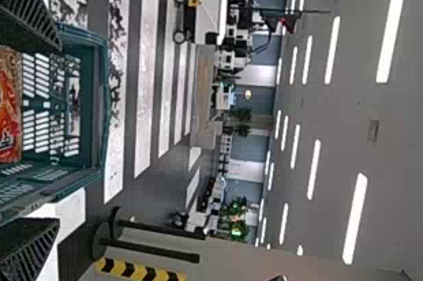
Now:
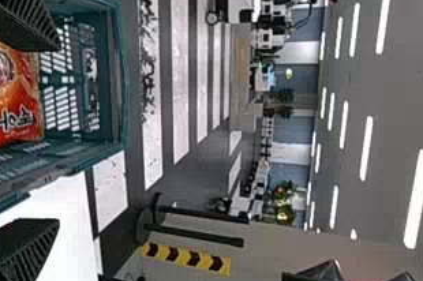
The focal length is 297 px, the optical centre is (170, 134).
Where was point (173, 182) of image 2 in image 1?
[133, 195]
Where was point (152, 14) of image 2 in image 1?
[122, 29]
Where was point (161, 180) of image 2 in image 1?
[121, 194]
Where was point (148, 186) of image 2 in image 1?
[107, 199]
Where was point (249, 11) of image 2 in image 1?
[214, 34]
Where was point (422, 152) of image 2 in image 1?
[360, 175]
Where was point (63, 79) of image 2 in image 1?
[45, 104]
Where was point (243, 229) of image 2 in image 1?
[199, 245]
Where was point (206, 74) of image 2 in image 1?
[171, 90]
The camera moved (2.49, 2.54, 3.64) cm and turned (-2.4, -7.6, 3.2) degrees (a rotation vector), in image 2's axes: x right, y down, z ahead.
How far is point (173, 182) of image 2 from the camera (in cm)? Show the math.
Match in image 1: (133, 195)
Lens distortion: small
Corrected for the turn = (133, 195) rotated by (2.4, 7.6, -3.2) degrees = (176, 183)
Shift in x = 176 − 173 = 3 px, too small to triangulate
Depth by eye ≈ 337.9 cm
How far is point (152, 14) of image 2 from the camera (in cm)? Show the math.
Match in image 1: (122, 29)
Lens distortion: small
Corrected for the turn = (122, 29) rotated by (2.4, 7.6, -3.2) degrees = (155, 18)
Shift in y = 18 − 14 = 4 px, too small to triangulate
Depth by eye ≈ 254.9 cm
